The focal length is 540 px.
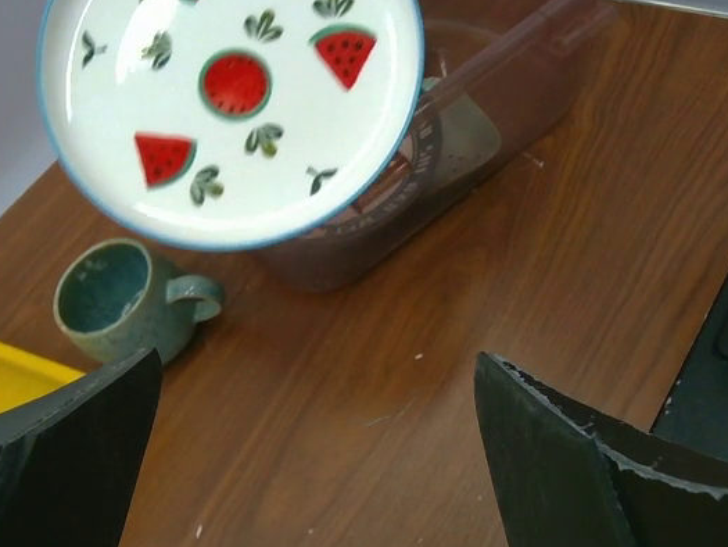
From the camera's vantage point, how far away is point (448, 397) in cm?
40.6

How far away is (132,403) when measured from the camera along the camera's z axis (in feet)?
0.413

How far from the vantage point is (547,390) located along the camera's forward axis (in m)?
0.114

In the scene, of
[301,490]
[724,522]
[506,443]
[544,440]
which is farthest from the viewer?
[301,490]

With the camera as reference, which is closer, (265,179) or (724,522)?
(724,522)

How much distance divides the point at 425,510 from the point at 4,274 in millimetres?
520

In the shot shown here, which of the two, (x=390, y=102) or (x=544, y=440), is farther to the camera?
(x=390, y=102)

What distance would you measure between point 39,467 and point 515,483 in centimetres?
9.1

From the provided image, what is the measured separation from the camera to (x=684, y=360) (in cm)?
38.3

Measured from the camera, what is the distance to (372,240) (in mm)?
435

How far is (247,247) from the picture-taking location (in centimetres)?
27.4

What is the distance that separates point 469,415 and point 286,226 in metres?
0.211

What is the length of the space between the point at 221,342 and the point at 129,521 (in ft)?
0.519

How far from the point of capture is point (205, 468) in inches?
16.62

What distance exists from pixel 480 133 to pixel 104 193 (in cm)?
27.4

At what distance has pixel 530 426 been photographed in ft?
0.347

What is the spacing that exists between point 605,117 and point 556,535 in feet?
1.600

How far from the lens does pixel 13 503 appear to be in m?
0.079

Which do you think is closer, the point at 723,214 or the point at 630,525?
the point at 630,525

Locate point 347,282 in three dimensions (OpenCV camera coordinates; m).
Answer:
(-0.015, 0.008, 0.463)

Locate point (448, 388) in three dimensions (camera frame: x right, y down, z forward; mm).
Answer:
(63, 86, 410)

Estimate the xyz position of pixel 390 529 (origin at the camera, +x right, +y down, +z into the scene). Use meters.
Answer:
(0.018, 0.176, 0.370)

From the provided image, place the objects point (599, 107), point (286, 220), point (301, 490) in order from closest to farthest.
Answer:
point (286, 220)
point (301, 490)
point (599, 107)
